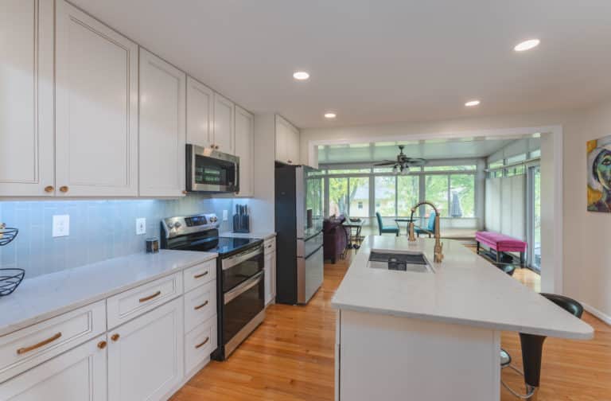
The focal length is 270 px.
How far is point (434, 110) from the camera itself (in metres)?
3.20

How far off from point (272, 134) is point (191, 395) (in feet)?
8.77

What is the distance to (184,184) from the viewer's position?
7.34ft

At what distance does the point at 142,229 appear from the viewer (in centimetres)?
215

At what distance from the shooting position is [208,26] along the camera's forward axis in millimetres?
1641

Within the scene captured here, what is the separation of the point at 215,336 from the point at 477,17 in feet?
9.33

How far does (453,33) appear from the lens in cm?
170

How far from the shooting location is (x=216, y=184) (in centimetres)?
257

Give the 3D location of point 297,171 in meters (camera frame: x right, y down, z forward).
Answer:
(-0.09, -0.35, 3.25)

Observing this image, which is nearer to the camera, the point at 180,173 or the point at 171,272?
the point at 171,272

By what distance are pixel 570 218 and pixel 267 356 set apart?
12.4ft

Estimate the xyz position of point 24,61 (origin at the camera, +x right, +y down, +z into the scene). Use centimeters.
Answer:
(-130, -64, 123)

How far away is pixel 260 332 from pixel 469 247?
264 inches

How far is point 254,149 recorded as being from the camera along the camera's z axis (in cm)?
339

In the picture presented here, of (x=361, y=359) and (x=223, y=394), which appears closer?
(x=361, y=359)

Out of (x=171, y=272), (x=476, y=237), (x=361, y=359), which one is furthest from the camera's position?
(x=476, y=237)

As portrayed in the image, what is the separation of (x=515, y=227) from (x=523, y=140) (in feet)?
5.95

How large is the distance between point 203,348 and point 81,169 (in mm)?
1487

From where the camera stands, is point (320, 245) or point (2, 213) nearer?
point (2, 213)

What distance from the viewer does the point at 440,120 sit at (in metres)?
3.60

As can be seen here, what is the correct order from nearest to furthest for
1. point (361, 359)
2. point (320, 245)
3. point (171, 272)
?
point (361, 359) → point (171, 272) → point (320, 245)

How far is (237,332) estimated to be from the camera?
7.73 ft

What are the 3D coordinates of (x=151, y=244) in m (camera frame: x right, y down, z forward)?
(-1.22, 0.35, 2.12)
